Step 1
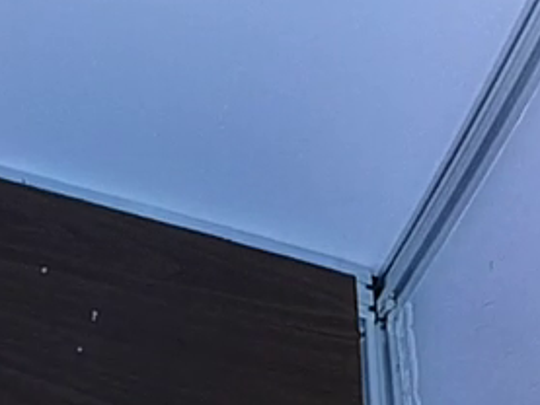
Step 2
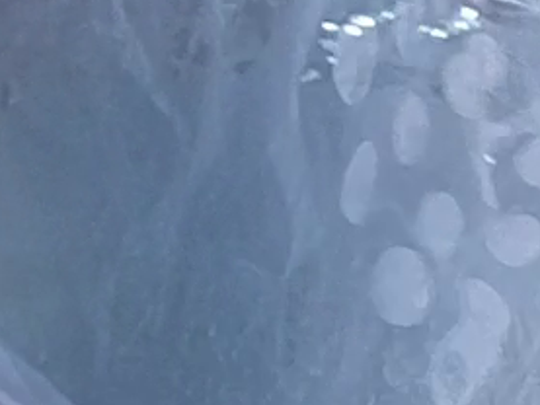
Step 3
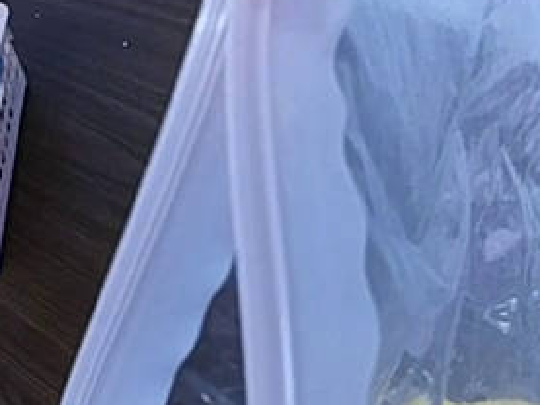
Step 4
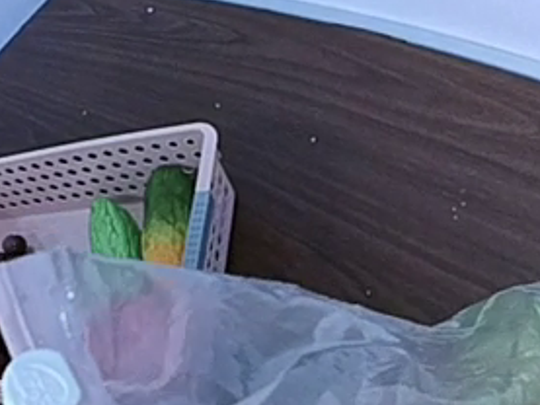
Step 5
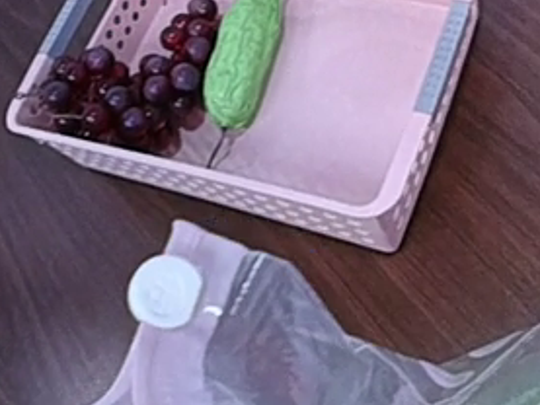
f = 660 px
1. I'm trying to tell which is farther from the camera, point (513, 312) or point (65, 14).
point (65, 14)
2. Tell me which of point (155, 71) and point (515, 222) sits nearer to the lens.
point (515, 222)
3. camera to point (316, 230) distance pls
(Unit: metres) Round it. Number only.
0.42
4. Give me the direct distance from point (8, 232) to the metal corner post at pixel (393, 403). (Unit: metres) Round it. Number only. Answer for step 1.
0.35
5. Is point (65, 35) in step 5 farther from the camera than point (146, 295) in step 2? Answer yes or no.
yes
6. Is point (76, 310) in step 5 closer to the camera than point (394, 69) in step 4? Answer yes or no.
yes
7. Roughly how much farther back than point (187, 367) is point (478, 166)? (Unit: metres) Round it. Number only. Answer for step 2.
0.09
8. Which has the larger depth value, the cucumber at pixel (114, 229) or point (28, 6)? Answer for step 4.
point (28, 6)
